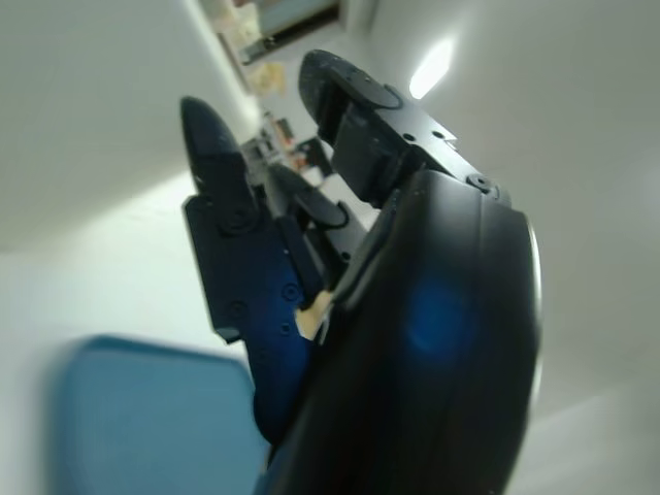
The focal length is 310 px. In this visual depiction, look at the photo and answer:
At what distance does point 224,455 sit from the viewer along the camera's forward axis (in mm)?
257

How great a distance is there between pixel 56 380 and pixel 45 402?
1.3cm

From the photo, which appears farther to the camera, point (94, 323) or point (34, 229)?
point (94, 323)

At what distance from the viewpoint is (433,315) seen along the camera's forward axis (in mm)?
55

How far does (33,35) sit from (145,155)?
5.9cm

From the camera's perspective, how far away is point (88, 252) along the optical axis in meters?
0.236

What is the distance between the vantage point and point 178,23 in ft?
0.406

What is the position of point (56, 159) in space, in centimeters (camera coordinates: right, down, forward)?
(-12.5, -4.0, 14.5)

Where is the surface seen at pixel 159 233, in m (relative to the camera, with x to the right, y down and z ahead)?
(-0.177, -0.011, 0.340)

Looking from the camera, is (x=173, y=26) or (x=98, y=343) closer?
(x=173, y=26)

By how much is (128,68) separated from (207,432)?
259 mm

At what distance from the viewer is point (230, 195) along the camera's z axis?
3.16 inches

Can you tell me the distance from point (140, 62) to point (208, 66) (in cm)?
2.7

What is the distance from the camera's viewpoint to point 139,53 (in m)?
0.127

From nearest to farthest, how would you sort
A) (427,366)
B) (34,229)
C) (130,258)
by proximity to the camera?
1. (427,366)
2. (34,229)
3. (130,258)

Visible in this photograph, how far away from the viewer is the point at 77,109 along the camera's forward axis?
134mm

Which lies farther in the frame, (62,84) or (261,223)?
(62,84)

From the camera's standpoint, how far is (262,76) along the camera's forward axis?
2.102m

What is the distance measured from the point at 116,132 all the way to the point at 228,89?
5.6 centimetres

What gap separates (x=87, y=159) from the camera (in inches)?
5.85

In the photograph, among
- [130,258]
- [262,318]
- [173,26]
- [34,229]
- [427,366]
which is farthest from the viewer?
[130,258]

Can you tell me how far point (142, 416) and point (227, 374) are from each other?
0.114 m

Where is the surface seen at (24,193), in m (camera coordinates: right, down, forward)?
(-0.147, -0.025, 0.151)
